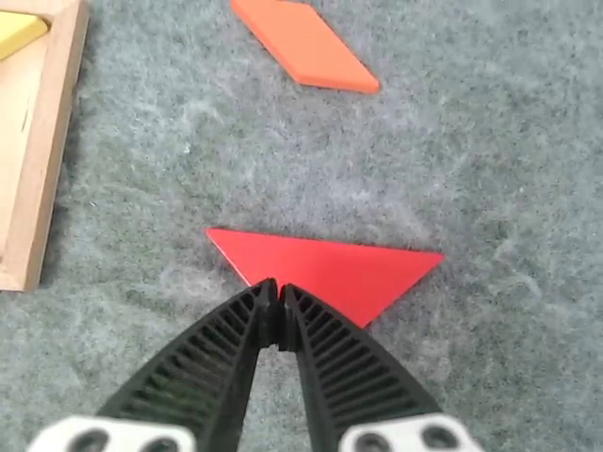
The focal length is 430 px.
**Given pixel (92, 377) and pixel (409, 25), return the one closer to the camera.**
pixel (92, 377)

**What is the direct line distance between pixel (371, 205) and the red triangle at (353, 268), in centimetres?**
2.9

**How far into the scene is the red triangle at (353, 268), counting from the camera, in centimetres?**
16.8

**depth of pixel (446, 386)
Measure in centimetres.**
16.8

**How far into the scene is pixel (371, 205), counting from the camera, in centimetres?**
17.9

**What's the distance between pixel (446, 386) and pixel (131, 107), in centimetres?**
17.0

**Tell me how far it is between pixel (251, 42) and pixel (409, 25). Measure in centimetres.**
7.3

